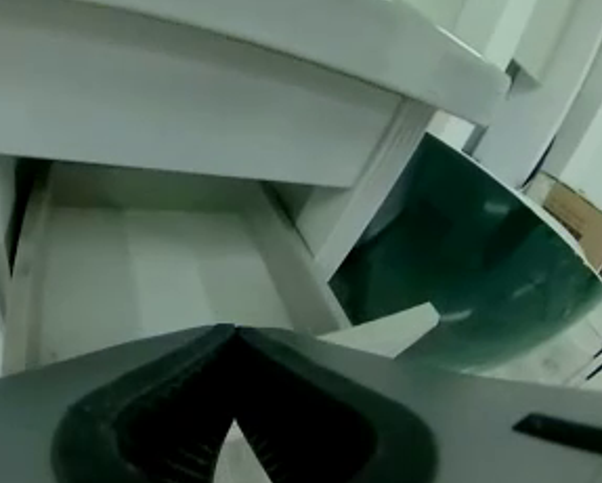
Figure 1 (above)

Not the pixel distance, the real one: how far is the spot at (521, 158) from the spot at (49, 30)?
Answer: 224.7 cm
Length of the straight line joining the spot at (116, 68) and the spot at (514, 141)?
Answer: 223.4 cm
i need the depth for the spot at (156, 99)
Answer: 13.9 cm
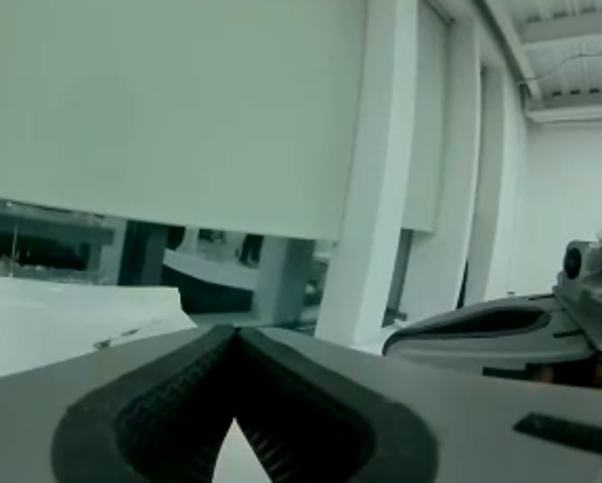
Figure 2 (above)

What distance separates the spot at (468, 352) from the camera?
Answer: 15.8 cm
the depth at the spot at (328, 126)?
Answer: 122.4 cm
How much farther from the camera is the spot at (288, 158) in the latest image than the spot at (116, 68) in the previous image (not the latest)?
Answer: 99.2 cm
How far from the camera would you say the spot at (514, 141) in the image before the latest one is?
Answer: 178.0 cm
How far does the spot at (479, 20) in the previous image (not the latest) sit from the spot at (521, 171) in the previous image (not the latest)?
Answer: 112.9 cm
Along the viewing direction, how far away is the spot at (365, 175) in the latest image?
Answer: 134.0 cm
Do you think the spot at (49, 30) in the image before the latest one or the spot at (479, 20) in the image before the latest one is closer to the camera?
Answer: the spot at (49, 30) in the image before the latest one
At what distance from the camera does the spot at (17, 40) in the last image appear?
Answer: 44.7 cm
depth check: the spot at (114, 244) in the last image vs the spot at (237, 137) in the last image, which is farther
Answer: the spot at (114, 244) in the last image
